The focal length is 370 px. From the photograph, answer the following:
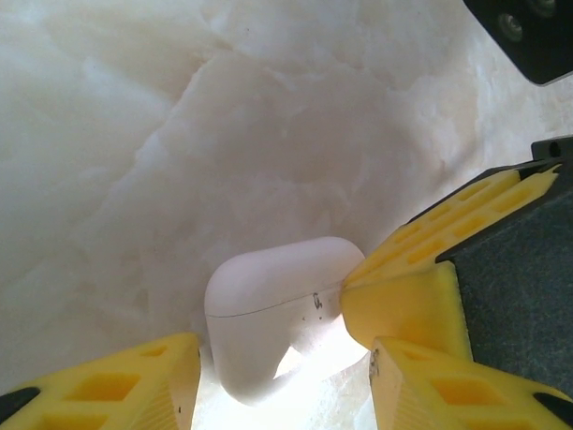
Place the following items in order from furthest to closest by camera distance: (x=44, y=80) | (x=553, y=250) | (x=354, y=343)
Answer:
(x=354, y=343) → (x=44, y=80) → (x=553, y=250)

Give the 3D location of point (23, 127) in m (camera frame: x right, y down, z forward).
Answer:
(-0.065, -0.022, 0.090)

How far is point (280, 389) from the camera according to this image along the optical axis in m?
0.103

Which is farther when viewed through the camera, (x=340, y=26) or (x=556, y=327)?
(x=340, y=26)

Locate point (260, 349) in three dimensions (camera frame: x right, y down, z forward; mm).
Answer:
(-7, 36, 98)

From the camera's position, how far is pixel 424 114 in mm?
191

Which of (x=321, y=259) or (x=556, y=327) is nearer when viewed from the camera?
(x=556, y=327)

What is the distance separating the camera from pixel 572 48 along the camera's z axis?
0.326 feet

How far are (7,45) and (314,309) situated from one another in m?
0.105

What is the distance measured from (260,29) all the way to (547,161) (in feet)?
0.345

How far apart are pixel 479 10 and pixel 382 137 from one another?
6.3 centimetres

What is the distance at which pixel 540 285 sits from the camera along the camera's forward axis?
0.243 ft

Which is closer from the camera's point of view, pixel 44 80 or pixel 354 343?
pixel 44 80

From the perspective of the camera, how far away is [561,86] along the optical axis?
1.030 ft

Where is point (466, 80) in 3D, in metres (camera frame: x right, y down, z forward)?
(0.108, -0.081, 0.221)

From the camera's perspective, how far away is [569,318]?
7.4 centimetres

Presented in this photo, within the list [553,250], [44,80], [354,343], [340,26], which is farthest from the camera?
[340,26]

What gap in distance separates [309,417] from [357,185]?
0.300 ft

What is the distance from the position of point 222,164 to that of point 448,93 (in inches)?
5.91

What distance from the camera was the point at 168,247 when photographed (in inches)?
4.24

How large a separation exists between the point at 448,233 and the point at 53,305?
101mm

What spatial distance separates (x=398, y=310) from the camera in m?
0.089

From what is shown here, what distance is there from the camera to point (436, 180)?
0.625 feet
